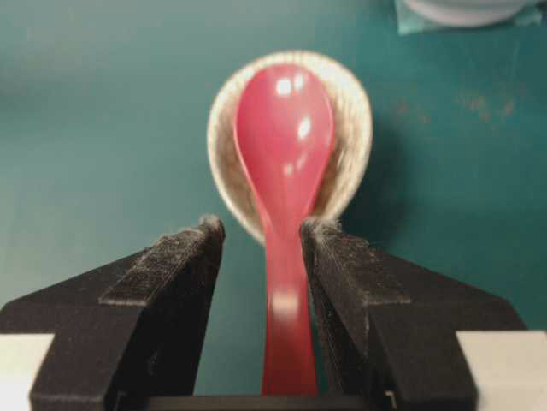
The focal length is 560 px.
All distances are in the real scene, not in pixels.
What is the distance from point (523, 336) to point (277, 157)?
0.481ft

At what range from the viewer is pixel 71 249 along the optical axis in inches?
9.34

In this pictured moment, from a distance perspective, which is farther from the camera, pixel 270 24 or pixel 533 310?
pixel 270 24

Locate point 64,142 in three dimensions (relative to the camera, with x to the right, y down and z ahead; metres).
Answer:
(-0.100, -0.035, 0.271)

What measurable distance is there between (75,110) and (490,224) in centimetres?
20.4

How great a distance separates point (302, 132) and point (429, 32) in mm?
104

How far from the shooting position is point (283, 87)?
0.224 m

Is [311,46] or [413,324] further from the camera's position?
[311,46]

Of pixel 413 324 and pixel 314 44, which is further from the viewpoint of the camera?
pixel 314 44

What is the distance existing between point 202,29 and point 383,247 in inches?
6.40

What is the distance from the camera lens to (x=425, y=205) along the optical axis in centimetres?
22.5

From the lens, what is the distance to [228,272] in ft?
0.726

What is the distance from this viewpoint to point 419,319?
0.085 metres

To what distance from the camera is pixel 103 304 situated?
91mm

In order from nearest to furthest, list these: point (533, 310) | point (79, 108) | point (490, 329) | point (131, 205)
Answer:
point (490, 329), point (533, 310), point (131, 205), point (79, 108)

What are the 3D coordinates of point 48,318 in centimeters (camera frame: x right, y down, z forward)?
(-3.5, 1.6, 8.6)

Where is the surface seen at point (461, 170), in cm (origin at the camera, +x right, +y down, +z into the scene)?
(7.9, -1.8, 23.1)

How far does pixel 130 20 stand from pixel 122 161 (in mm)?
102

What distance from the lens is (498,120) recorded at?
24.2cm

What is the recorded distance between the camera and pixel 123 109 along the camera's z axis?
0.911 ft

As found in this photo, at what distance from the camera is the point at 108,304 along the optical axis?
9.1cm

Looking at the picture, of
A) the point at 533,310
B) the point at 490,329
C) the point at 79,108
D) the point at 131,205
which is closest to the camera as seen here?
the point at 490,329

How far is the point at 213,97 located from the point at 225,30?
0.158 feet
